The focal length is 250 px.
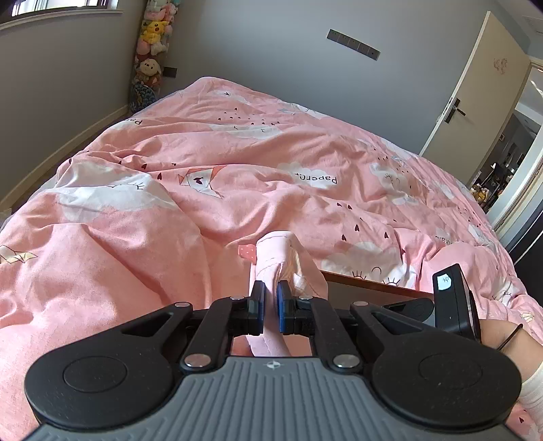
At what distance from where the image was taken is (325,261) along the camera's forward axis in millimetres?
436

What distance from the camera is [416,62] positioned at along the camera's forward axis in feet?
4.81

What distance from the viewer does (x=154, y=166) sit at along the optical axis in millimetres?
475

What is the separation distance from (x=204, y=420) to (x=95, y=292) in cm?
20.7

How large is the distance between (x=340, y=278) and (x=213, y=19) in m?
2.03

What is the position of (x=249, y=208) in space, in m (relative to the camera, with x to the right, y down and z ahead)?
(-0.040, -0.032, 0.445)

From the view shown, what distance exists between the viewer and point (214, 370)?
0.06 m

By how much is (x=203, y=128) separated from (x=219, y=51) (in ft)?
4.79

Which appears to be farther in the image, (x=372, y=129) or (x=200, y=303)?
(x=372, y=129)

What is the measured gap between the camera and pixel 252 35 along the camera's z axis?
1500 mm

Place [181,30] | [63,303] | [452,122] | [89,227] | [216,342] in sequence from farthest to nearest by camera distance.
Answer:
[452,122], [181,30], [89,227], [63,303], [216,342]

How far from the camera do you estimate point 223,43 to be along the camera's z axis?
1539mm

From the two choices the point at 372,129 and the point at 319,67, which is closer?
the point at 319,67

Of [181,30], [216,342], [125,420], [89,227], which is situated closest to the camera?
[125,420]

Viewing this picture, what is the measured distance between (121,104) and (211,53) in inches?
32.53

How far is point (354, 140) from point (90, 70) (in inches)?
62.44

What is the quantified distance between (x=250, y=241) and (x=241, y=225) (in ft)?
0.10

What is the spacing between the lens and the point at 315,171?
68.3 cm

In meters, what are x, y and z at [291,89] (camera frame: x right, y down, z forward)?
(0.153, -1.083, 1.777)

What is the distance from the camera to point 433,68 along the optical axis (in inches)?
57.47

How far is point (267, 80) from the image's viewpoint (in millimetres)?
1746

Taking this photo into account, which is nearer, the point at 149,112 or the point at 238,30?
the point at 149,112

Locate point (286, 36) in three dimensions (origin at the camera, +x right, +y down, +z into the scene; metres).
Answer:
(0.107, -1.420, 1.495)
